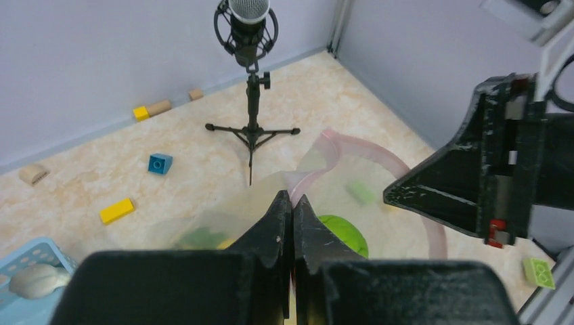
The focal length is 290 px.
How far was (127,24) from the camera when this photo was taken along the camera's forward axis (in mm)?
490

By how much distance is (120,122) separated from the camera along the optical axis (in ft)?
2.021

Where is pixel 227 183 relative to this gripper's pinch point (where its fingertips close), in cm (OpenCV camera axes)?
(-12.3, 2.1, 41.2)

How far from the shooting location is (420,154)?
65.7 cm

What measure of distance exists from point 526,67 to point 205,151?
2.017 ft

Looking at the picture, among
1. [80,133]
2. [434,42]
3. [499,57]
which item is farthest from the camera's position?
[434,42]

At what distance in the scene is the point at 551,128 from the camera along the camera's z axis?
15.9 centimetres

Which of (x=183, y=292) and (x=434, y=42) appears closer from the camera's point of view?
(x=183, y=292)

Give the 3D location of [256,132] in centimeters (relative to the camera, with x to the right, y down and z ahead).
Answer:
(-6.7, -5.7, 55.0)

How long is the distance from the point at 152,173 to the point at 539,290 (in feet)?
2.432

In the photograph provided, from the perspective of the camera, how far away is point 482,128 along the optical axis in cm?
17.7

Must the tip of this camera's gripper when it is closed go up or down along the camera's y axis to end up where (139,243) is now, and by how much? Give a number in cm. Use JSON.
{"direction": "down", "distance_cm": 11.5}

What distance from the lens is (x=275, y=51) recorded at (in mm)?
745

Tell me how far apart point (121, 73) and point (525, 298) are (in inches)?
33.00

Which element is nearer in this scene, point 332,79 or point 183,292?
point 183,292

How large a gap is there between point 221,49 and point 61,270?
504 millimetres

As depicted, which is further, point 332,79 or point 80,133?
point 332,79

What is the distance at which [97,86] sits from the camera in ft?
1.760

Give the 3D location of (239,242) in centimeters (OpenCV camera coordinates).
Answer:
(-1.5, 2.3, 8.5)

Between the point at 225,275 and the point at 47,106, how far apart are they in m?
0.645

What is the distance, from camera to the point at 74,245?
18.48 inches

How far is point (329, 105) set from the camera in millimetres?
705

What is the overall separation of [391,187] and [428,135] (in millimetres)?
548

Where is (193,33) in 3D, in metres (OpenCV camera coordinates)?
(-0.195, -0.257, 0.580)

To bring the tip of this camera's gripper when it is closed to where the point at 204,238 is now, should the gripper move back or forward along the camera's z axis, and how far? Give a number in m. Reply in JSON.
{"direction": "forward", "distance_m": 0.352}

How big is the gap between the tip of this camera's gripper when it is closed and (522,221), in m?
0.133

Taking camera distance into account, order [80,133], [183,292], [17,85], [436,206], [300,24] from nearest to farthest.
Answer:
[183,292] < [436,206] < [17,85] < [80,133] < [300,24]
